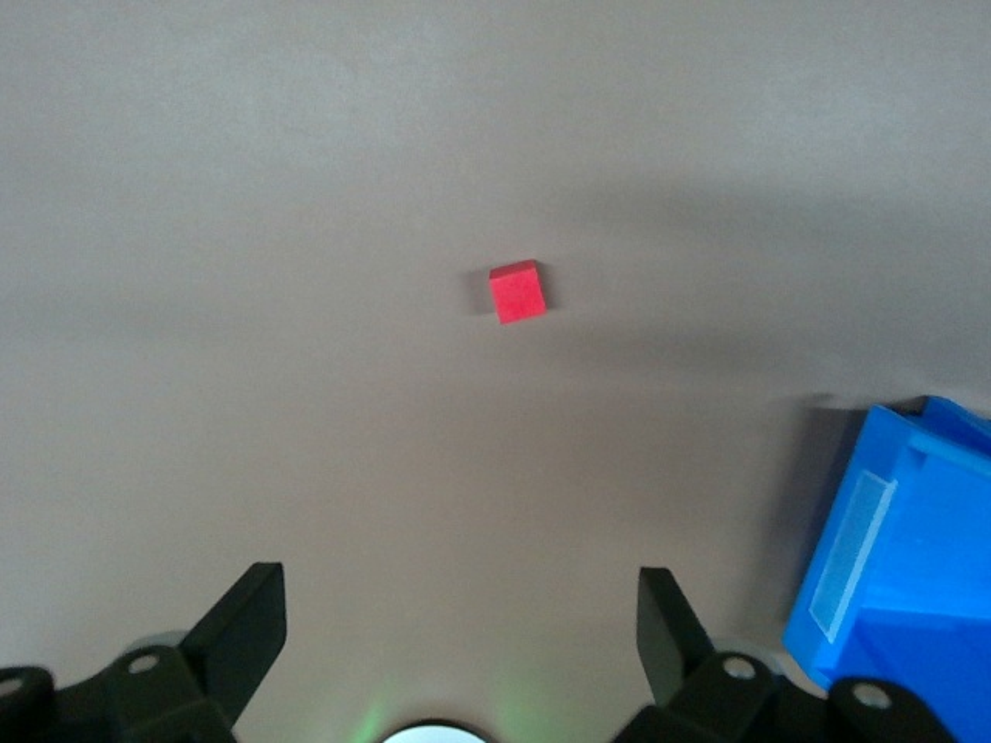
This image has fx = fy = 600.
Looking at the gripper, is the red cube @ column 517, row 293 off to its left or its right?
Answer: right
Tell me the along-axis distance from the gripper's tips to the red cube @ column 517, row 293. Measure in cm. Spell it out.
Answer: twenty-seven centimetres
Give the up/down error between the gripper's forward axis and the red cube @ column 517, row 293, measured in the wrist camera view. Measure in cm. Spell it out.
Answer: up by ten centimetres
